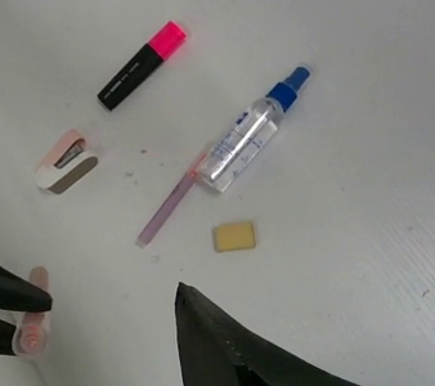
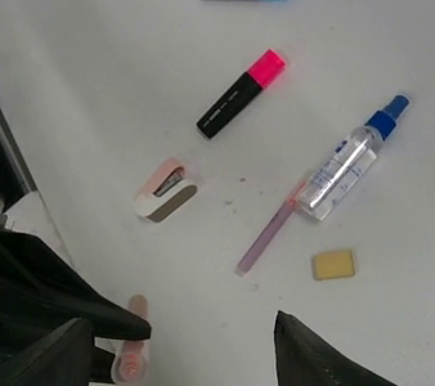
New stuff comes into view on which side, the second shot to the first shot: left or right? Right
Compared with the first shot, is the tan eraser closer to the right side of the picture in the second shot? Yes
